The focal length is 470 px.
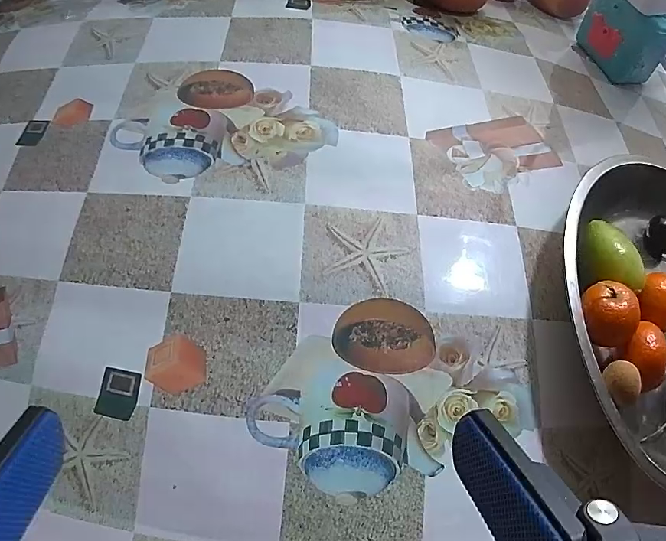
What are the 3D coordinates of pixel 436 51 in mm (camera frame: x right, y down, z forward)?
(91, -177, 351)

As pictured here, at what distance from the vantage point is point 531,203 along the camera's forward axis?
0.292 meters

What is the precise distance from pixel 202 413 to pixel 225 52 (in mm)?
261

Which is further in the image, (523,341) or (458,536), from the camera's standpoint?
(523,341)

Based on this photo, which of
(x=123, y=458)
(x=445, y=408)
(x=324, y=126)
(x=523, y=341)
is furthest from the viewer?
(x=324, y=126)

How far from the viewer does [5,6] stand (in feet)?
1.144

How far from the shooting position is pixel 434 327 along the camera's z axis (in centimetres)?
24.4

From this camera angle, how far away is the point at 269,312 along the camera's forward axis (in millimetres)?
237

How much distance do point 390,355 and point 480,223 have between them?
0.104m

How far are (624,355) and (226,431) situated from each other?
8.49 inches

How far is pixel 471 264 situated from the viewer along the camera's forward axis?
0.264 m

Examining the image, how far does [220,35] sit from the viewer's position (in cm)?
33.2

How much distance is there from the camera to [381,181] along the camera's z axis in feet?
0.930

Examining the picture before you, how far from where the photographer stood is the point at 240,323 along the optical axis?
9.15 inches

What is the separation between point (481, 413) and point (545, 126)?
294 millimetres

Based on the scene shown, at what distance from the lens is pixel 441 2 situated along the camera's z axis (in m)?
0.378

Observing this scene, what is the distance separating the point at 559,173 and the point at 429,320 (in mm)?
161

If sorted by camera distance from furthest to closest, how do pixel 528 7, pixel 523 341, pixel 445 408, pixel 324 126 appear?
1. pixel 528 7
2. pixel 324 126
3. pixel 523 341
4. pixel 445 408

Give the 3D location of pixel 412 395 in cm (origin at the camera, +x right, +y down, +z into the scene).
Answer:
(4.0, 6.2, 22.6)

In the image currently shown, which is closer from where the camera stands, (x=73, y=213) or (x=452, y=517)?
(x=452, y=517)

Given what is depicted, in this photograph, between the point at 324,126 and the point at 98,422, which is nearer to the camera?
the point at 98,422

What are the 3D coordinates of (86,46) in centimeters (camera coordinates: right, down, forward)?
(-19.7, -18.9, 31.7)

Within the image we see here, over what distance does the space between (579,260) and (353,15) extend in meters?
0.266
